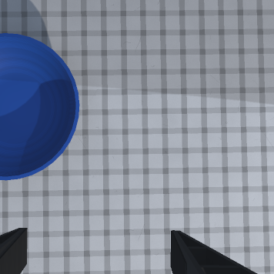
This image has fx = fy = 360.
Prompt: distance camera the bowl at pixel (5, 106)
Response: 0.318 m

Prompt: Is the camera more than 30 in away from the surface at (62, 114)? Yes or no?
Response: No

